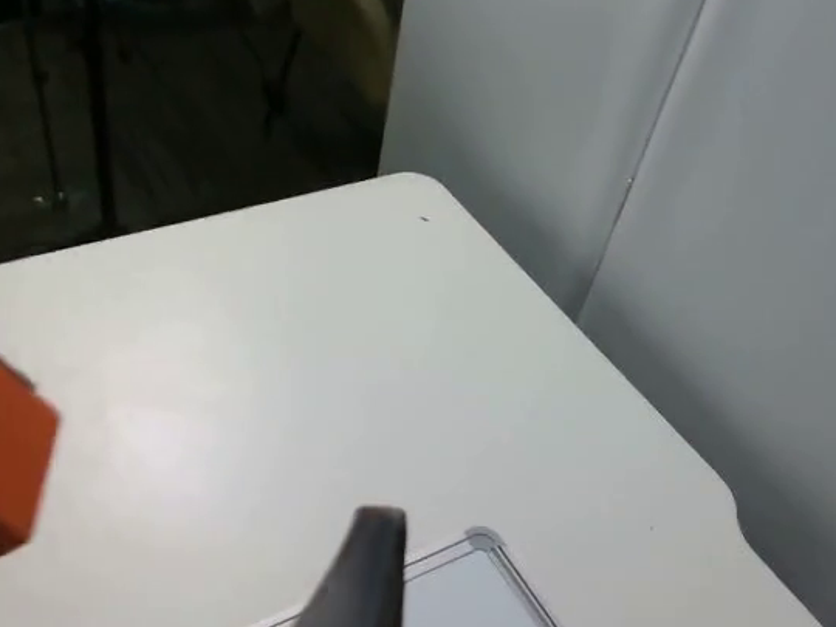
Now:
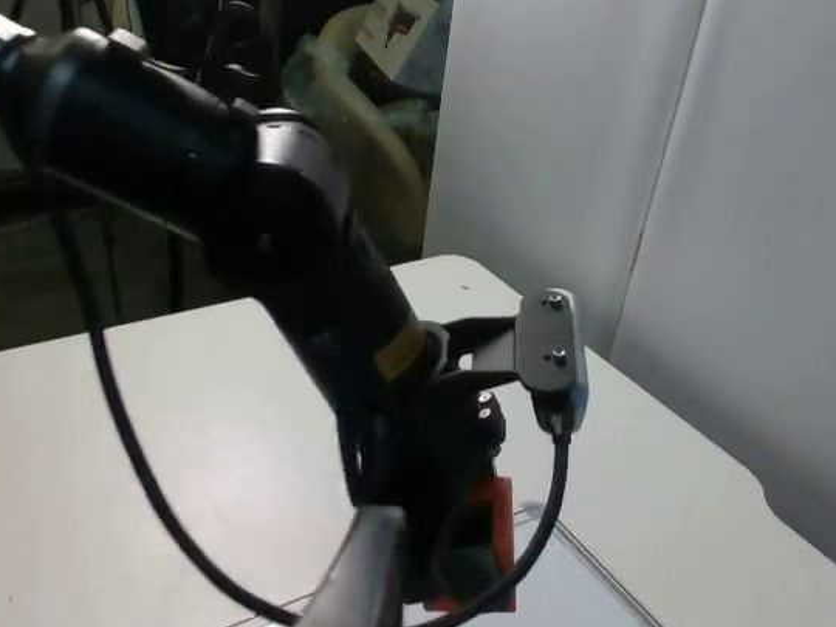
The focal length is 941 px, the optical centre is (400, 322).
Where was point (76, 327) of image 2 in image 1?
[5, 169]
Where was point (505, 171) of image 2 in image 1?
[481, 72]
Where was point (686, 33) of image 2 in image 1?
out of view
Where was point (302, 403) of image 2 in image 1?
[222, 378]
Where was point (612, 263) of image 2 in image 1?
[594, 205]
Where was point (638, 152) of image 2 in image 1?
[639, 83]
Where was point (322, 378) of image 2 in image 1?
moved
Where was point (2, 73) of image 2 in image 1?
moved
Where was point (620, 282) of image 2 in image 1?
[601, 228]
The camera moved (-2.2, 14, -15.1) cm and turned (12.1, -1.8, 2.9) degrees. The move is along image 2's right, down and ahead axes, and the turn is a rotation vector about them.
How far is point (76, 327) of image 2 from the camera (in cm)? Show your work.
Match in image 1: (5, 169)
Lens distortion: small
With the camera's turn undone = (5, 169) rotated by (-12.1, 1.8, -2.9) degrees = (41, 389)
Parallax in y = 389 - 327 = 62 px
Pixels from centre = 389 - 322 = 67 px
Depth = (focal length * move down - pixels from centre * move ahead) / parallax = (941 * 14 - 67 * (-15.1)) / 62 = (13174 - (-1011.7)) / 62 = 14185.7 / 62 = 228.8 cm
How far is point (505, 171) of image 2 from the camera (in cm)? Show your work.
Match in image 1: (481, 72)
Lens distortion: small
With the camera's turn undone = (481, 72) rotated by (-12.1, 1.8, -2.9) degrees = (500, 271)
Parallax in y = 271 - 171 = 100 px
Pixels from centre = 271 - 322 = -51 px
Depth = (focal length * move down - pixels from centre * move ahead) / parallax = (941 * 14 - (-51) * (-15.1)) / 100 = (13174 - 770.1) / 100 = 12403.9 / 100 = 124.0 cm
